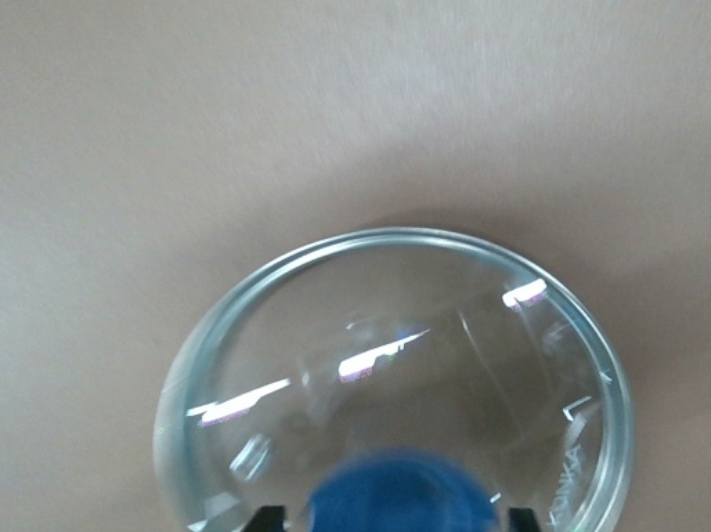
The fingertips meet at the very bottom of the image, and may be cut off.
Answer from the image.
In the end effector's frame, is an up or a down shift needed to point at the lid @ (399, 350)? Up.
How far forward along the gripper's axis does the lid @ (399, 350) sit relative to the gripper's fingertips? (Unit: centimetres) About 4.0 centimetres.
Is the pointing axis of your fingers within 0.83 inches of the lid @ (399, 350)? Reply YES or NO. NO.
